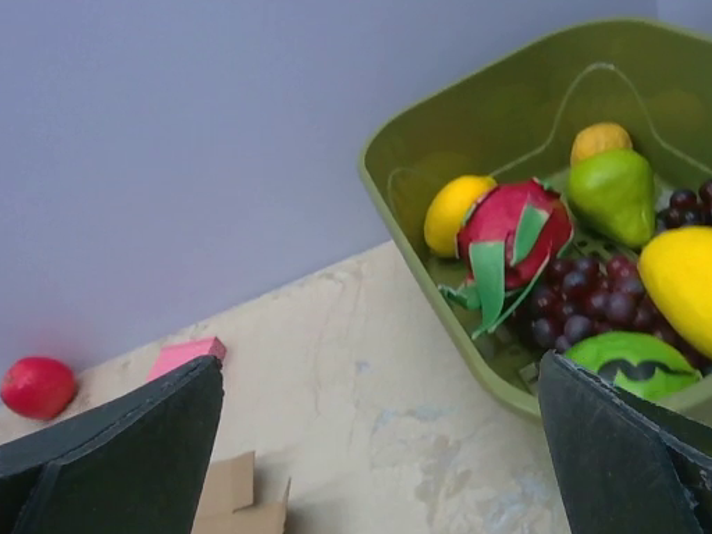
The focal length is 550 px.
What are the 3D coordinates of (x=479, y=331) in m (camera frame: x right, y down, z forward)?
(0.098, 0.052, 0.429)

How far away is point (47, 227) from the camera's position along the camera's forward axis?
62.1 cm

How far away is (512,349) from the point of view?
0.446 metres

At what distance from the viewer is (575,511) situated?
0.380ft

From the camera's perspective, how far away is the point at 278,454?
1.647ft

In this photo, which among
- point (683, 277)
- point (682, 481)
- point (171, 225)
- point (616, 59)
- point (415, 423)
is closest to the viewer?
point (682, 481)

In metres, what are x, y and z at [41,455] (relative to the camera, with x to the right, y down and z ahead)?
(-0.046, 0.027, 0.080)

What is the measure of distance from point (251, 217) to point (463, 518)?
0.399 m

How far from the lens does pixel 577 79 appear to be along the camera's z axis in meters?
0.524

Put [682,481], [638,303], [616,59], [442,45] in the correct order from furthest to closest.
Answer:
1. [442,45]
2. [616,59]
3. [638,303]
4. [682,481]

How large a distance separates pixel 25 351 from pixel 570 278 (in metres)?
0.681

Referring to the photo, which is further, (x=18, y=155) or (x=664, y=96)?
(x=18, y=155)

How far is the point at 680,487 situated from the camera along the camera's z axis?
7.4 cm

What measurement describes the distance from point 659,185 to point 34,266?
2.218 ft

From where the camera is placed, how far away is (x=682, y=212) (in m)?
0.427

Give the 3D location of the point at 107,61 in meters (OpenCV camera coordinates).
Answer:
(-0.229, -0.189, 0.525)

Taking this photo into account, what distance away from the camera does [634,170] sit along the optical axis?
457mm

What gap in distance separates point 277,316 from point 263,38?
0.988 feet

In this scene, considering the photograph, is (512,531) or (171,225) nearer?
(512,531)

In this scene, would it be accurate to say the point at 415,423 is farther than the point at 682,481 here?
Yes

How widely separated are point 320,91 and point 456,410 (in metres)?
0.337

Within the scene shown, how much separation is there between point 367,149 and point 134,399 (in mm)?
408

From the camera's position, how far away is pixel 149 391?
0.114 m
